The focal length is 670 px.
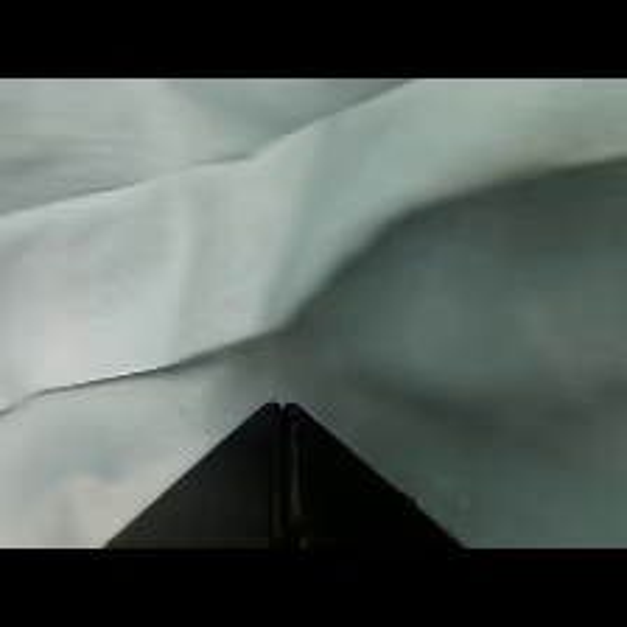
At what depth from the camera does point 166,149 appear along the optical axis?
177 millimetres

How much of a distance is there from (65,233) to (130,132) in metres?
0.030

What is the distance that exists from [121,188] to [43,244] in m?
0.024

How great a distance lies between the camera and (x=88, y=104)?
159 mm

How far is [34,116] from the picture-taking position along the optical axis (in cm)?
15.3

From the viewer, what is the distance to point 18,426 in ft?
0.609

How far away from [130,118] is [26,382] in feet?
0.245

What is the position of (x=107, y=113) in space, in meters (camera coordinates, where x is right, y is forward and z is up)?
(-0.045, 0.163, 0.051)

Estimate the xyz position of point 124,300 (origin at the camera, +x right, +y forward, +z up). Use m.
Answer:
(-0.046, 0.185, 0.006)

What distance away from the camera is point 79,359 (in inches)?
7.27

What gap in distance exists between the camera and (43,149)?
0.517ft

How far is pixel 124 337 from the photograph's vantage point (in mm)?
188

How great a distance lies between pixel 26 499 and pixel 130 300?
0.066 metres

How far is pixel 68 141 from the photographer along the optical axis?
16.0 centimetres

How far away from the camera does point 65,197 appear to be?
167mm

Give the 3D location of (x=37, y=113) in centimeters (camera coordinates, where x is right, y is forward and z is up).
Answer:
(-5.8, 15.3, 4.8)
